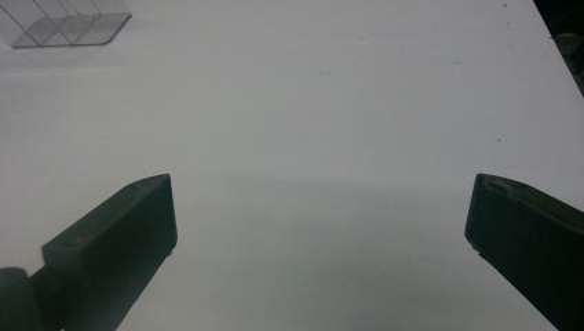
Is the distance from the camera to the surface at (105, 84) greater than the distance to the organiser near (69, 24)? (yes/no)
No.
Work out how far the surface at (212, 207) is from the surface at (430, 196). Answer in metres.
0.123 m.
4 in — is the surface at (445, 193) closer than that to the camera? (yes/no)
No.
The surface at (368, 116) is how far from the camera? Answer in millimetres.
200 mm.
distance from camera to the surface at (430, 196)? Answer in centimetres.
16.2 cm.
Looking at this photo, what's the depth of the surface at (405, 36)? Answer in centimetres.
24.3 cm.
